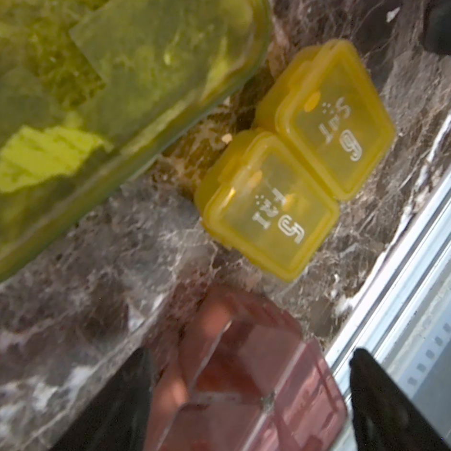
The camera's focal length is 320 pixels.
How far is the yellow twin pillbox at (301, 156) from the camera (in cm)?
8.3
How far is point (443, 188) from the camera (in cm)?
18.0
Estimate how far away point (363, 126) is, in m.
0.095
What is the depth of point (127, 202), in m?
0.092
